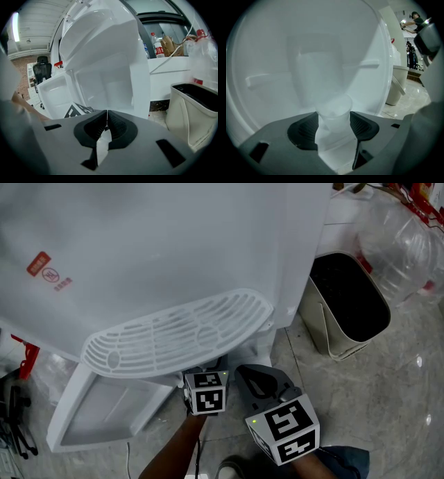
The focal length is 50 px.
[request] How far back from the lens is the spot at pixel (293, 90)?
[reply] Roughly 5.7 in.
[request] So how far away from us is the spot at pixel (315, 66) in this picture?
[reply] Roughly 6.4 in.
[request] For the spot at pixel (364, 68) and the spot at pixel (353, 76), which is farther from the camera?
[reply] The spot at pixel (353, 76).
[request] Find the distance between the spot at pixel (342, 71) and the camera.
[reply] Roughly 8.1 in.
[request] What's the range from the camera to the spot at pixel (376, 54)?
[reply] Roughly 3.5 in.
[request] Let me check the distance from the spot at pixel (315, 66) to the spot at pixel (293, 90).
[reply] Roughly 4.4 in.
